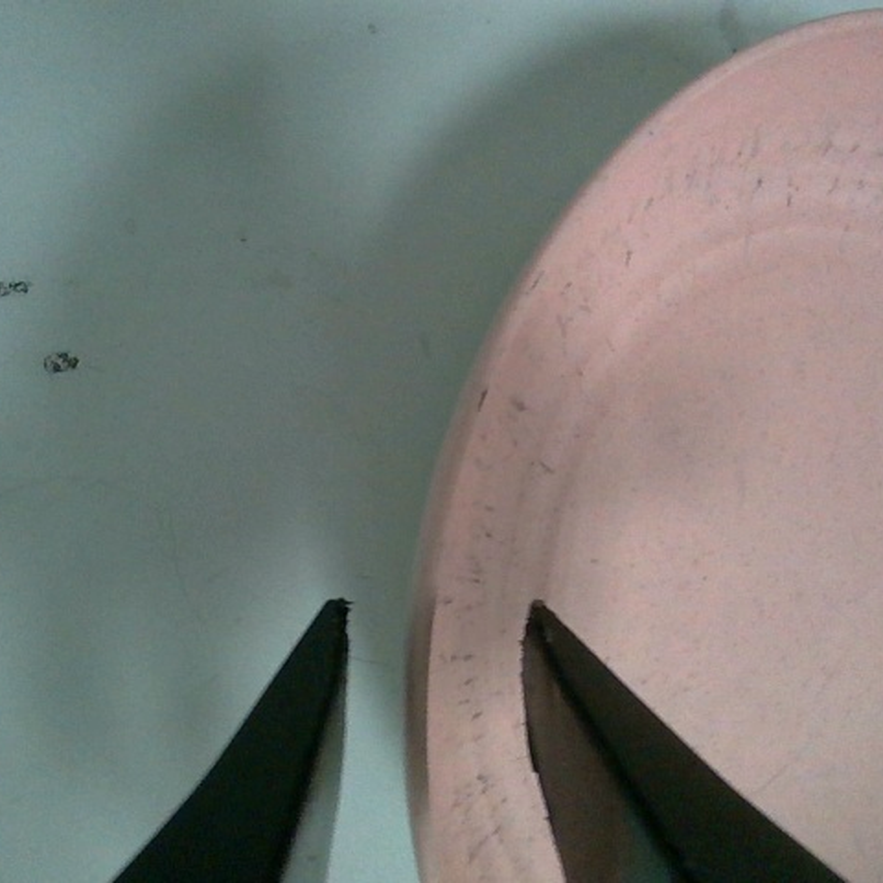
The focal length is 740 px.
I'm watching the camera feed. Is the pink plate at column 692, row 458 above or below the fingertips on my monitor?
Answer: Above.
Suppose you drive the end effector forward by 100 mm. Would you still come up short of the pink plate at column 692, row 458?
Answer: No.
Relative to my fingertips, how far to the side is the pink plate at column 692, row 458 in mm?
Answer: right: 60
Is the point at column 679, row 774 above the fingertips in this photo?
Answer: No.
